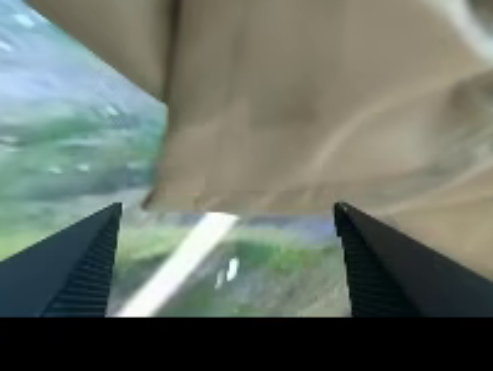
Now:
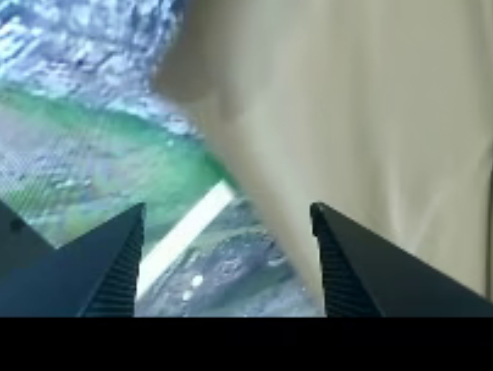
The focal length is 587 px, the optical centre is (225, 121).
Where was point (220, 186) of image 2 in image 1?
moved
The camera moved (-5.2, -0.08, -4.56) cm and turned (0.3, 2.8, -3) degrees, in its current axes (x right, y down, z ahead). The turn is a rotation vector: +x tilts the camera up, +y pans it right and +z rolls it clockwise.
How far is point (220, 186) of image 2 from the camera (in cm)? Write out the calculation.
Same point in image 1: it moved, so can't triangulate
Estimated depth ≈ 25.4 cm
